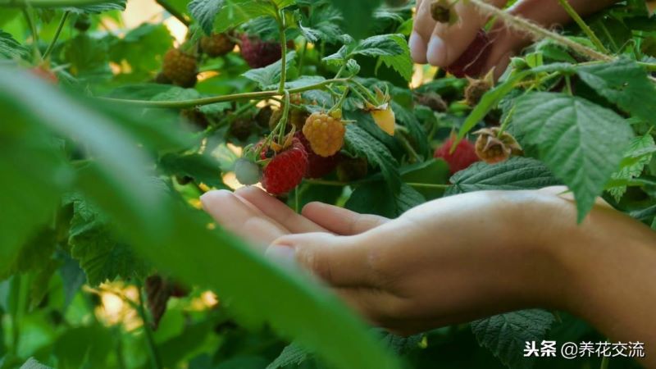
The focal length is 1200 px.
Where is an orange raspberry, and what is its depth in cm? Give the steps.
Pixel: (324, 134)
Edge pixels: (312, 114), (336, 152)
Apparent size = √((336 − 312)² + (152 − 114)²) = 45 px
True size ≈ 2.0 cm
Distance from the camera = focal length × true size / apparent size = 1200 × 2.0 / 45 = 53.3 cm
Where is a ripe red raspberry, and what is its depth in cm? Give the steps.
Pixel: (285, 169)
Edge pixels: (268, 192), (302, 146)
Apparent size = √((302 − 268)² + (192 − 146)²) = 57 px
True size ≈ 2.6 cm
Distance from the camera = focal length × true size / apparent size = 1200 × 2.6 / 57 = 54.7 cm
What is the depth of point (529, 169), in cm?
55.7
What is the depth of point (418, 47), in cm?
61.6
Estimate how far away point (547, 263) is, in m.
0.44
